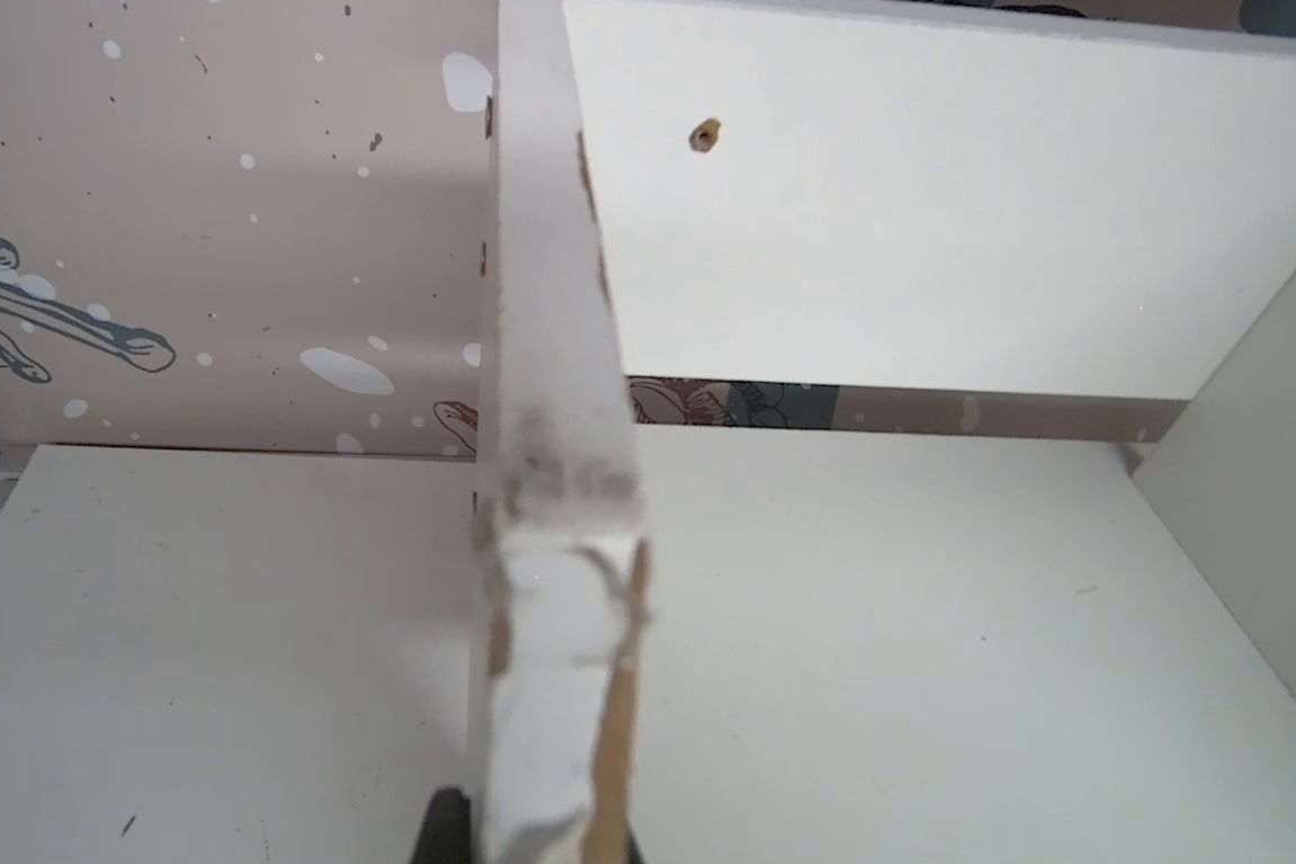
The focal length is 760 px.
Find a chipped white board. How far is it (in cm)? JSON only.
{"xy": [989, 201], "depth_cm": 15.7}
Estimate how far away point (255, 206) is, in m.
0.450
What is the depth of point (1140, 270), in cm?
17.0
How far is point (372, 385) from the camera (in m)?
0.533
